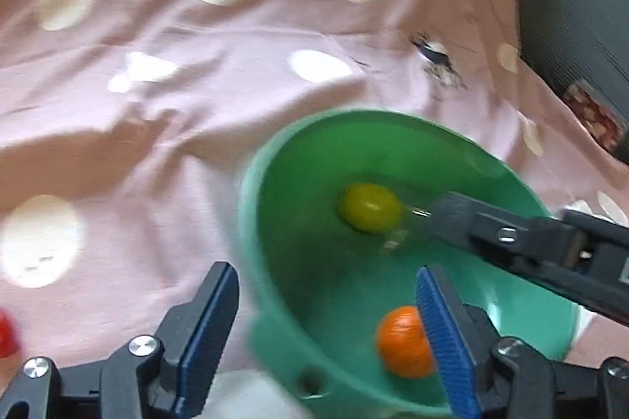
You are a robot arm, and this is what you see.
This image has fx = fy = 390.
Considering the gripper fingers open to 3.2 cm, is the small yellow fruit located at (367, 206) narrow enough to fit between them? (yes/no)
No

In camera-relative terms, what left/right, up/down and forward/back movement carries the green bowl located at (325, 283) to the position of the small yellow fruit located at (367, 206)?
2.9 cm to the right, 4.7 cm up, 3.1 cm forward

